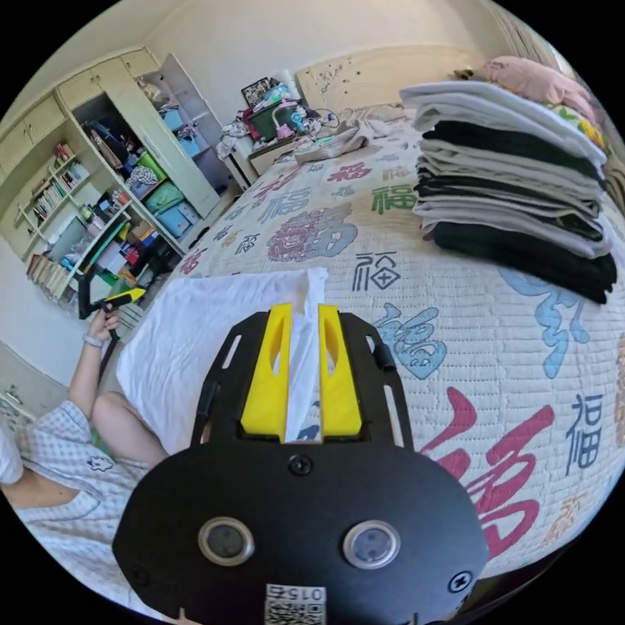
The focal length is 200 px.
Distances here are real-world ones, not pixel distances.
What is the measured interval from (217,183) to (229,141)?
955 mm

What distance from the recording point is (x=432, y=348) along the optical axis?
16.1cm

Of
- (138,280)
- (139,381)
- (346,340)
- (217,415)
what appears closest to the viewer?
(217,415)

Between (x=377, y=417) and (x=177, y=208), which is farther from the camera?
(x=177, y=208)

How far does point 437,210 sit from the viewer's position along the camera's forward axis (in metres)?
0.195

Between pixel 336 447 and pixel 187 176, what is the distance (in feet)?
7.523

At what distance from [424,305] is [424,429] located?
115 mm

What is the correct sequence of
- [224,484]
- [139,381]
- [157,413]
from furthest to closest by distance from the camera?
[139,381] → [157,413] → [224,484]

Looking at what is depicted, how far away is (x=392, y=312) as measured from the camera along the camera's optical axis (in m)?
0.195

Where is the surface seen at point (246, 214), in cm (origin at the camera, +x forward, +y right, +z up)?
(50.8, -18.4, 27.7)

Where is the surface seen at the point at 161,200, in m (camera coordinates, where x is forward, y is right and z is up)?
(1.351, -1.377, 1.028)

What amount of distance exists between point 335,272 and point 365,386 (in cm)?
19.9

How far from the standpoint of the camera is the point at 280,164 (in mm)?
751

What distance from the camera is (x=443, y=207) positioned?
0.190m

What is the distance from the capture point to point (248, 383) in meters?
0.071

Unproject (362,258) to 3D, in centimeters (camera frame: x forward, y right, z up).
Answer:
(24.9, 6.5, 6.9)

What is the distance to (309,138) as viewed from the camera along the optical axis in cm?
92.3

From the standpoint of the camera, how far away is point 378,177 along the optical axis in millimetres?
353

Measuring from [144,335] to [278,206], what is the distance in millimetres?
440

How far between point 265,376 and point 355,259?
21.5 cm

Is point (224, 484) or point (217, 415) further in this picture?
point (217, 415)

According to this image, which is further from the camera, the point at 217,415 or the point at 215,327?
the point at 215,327

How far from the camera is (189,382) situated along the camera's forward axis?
24.2 centimetres
